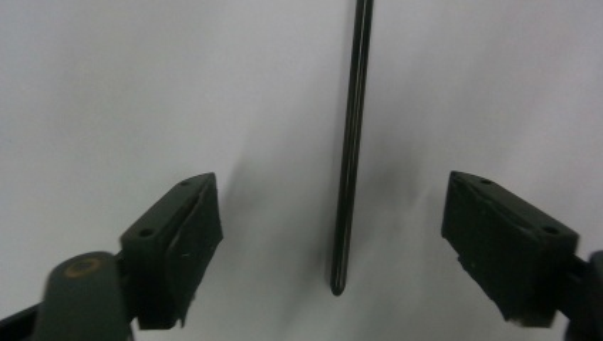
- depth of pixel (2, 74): 0.11 m
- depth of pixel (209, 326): 0.12 m
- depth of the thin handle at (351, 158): 0.11 m
